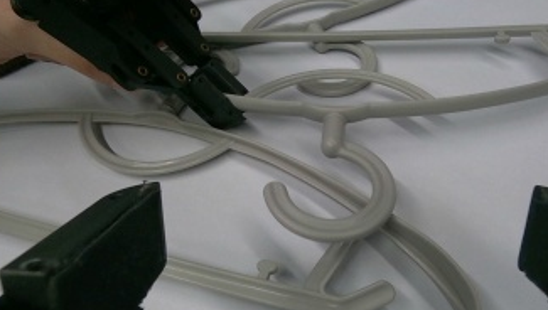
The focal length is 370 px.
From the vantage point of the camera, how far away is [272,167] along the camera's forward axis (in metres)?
0.23

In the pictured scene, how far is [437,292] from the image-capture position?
0.545ft

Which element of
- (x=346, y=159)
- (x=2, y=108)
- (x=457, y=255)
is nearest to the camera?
(x=457, y=255)

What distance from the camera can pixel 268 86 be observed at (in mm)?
276

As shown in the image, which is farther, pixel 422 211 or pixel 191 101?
pixel 191 101

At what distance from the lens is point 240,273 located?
0.18 m

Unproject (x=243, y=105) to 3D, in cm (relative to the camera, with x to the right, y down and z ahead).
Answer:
(-1.9, -3.2, 24.3)

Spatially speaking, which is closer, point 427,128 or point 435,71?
point 427,128

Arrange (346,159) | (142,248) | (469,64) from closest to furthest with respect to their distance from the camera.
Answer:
(142,248) → (346,159) → (469,64)

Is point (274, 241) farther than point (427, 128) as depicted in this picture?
No

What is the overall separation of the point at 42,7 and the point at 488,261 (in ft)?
0.84

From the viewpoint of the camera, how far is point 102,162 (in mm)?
253

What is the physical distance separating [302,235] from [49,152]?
19.8 centimetres

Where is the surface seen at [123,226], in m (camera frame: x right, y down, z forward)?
(-0.029, 0.014, 0.074)

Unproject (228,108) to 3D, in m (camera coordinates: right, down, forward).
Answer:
(-0.029, -0.030, 0.240)

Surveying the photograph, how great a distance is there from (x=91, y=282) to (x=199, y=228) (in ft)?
0.48

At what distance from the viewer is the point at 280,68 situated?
294 millimetres

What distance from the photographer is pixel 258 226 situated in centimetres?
20.6

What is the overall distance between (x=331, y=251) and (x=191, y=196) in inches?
3.66

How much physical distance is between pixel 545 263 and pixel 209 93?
0.20 meters

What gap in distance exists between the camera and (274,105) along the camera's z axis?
0.24 meters

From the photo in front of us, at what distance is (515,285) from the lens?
0.530 ft

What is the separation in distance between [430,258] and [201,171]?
145 mm
